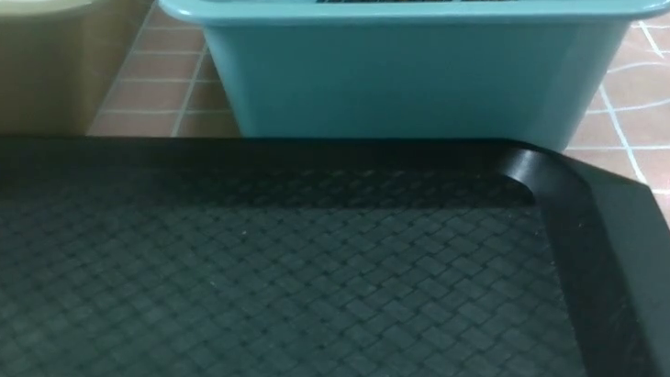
What's farther from the viewpoint: the point at <94, 347> or the point at <454, 73>?
The point at <454, 73>.
How far does the point at <190, 133> lie from the point of view of this shot? Measure in inches.
17.7 inches.
Estimate, in the real 3D scene, the distance from the point at <94, 347> to the point at <469, 122>. Measure in inches.
8.4 inches.
Let me know the depth of the point at <563, 16>. Measure in inches.
14.4 inches.
Distance from camera to the point at <469, 122>: does it exceed 20 inches?
No.
What depth does the camera see the point at <341, 213> at? Measure in inches.
15.4 inches.
So how far away from us is the point at <523, 16> in this picture? Measure in inches.
14.4 inches.
Can you measure the point at <523, 16> to the point at <454, 73>? Measure in inches.
1.8 inches.
